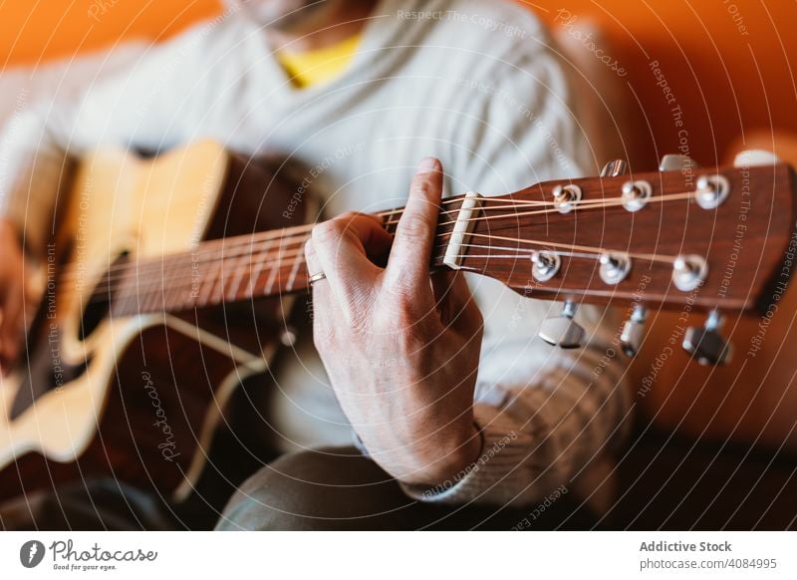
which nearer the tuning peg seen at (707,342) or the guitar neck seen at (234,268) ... The tuning peg
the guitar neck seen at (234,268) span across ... 5cm
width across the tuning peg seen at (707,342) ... 2cm
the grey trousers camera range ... 83cm
